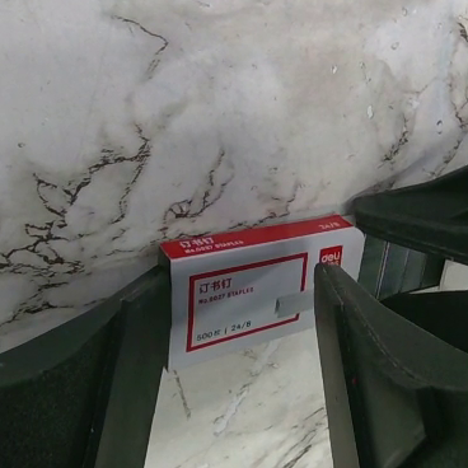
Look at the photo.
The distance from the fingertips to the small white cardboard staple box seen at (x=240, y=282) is 0.8 centimetres.
